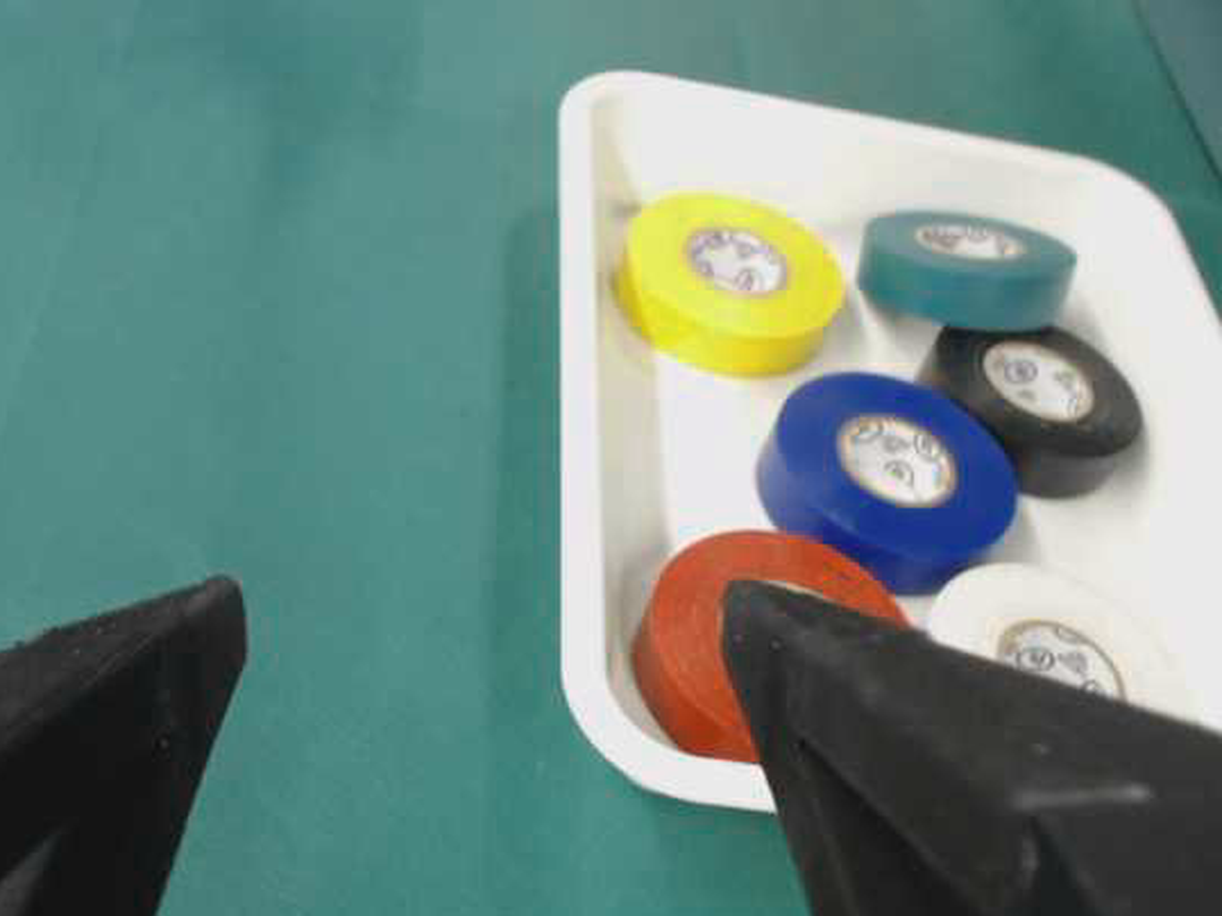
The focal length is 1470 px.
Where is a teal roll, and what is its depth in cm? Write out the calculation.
Position in the image: (957, 270)
Edges: (861, 253), (1067, 289)
Apparent span = sqrt((1067 - 861)**2 + (289 - 253)**2) = 209 px
Real span ~ 6.7 cm
Depth = focal length * real span / apparent span = 1470 * 6.7 / 209 = 47.1 cm
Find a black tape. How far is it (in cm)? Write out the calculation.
Position in the image: (1064, 454)
Edges: (978, 332), (1109, 473)
Apparent span = sqrt((1109 - 978)**2 + (473 - 332)**2) = 192 px
Real span ~ 6.2 cm
Depth = focal length * real span / apparent span = 1470 * 6.2 / 192 = 47.5 cm
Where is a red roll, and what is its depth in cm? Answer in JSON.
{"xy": [681, 669], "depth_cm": 37.1}
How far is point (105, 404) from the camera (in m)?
0.42
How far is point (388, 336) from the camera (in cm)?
46.5
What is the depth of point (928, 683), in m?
0.11
